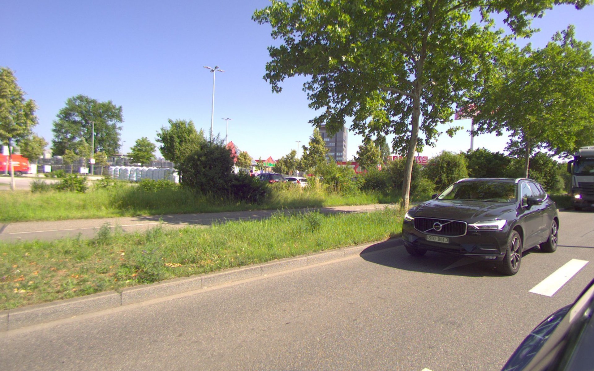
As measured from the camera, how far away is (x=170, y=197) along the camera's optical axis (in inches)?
521

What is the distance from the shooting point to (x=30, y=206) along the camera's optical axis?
9.76 metres

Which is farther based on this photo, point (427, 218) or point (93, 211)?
point (93, 211)

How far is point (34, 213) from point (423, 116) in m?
14.5

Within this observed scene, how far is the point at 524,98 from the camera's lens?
18.9 meters

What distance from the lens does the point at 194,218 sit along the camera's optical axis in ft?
36.0

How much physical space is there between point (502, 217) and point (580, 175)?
1913 cm

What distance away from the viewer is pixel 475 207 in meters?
5.41

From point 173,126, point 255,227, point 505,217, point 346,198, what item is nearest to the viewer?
point 505,217

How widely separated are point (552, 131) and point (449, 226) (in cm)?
2464

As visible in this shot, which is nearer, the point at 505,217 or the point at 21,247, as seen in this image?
the point at 505,217

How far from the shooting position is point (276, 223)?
818 cm

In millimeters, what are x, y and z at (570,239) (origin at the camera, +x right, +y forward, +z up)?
(7622, 8419, -1511)

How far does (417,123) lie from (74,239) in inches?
414

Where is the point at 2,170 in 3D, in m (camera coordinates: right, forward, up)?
(-44.70, 47.19, 1.66)

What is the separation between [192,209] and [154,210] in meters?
1.45

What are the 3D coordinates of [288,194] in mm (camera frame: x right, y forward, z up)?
(-251, 17239, -691)

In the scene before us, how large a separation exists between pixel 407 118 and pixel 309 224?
29.1ft

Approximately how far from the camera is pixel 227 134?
1581 centimetres

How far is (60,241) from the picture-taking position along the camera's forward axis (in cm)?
622

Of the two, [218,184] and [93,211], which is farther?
[218,184]

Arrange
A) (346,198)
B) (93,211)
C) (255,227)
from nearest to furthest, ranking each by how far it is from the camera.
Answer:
(255,227)
(93,211)
(346,198)

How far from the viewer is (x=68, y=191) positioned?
12311mm
